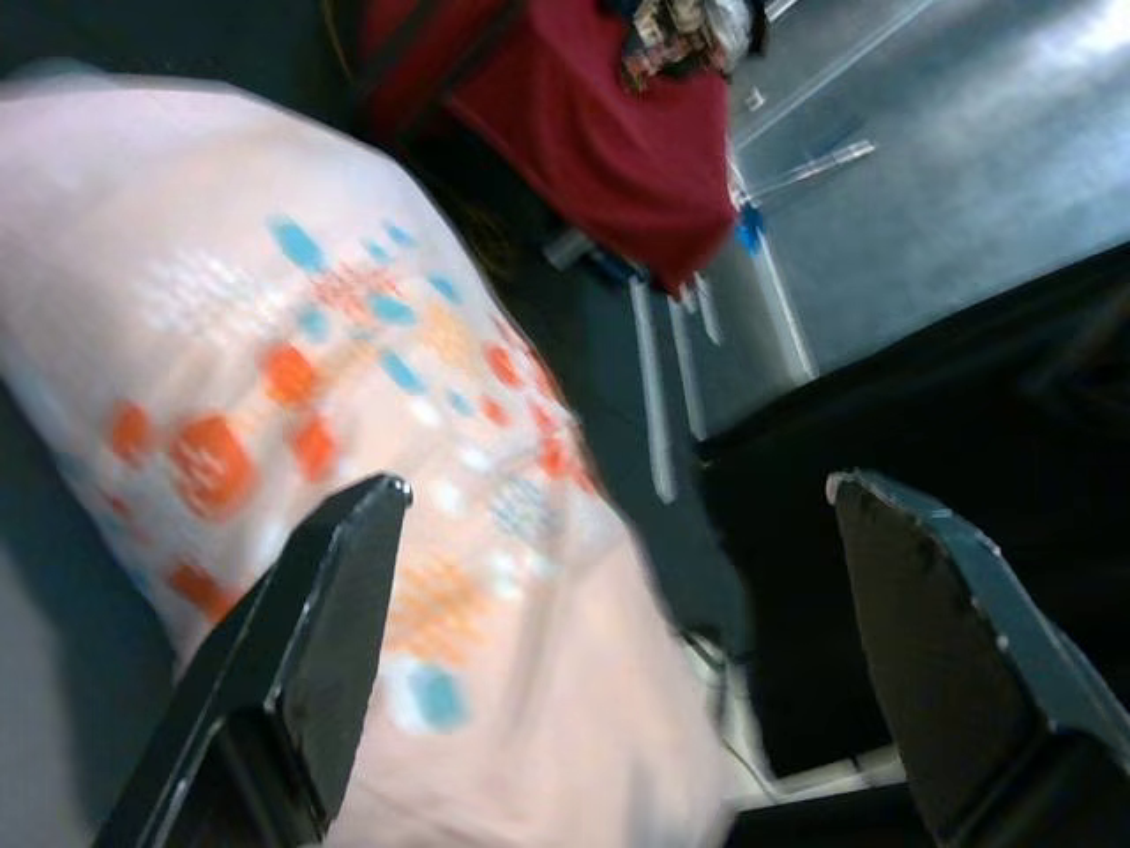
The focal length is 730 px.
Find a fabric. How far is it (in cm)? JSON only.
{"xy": [249, 325], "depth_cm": 32.3}
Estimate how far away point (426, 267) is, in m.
0.43
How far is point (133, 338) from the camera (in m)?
0.31
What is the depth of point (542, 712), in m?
0.32
